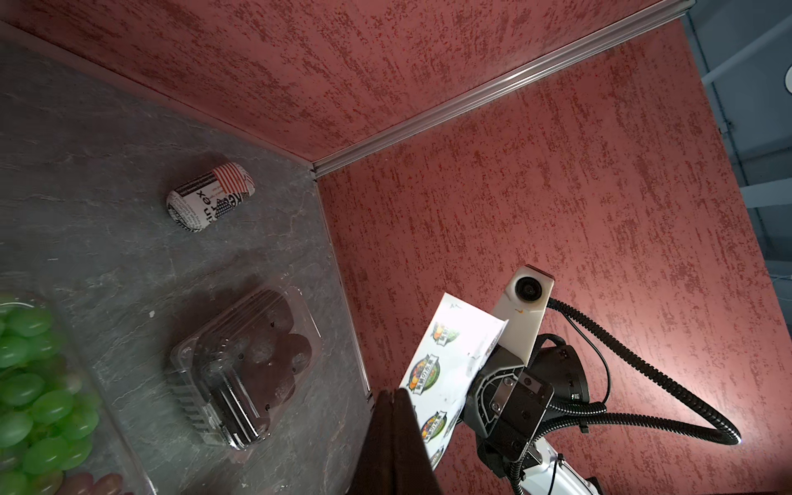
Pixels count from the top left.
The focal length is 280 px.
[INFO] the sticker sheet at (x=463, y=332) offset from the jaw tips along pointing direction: 58 mm.
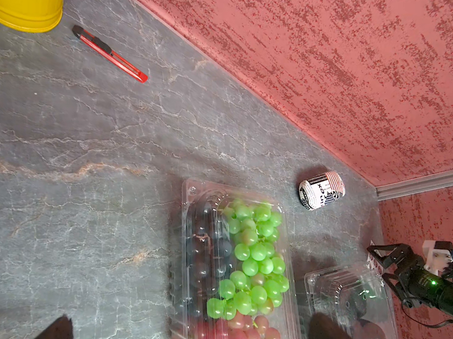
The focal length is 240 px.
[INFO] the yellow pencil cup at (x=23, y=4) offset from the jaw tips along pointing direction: 234 mm.
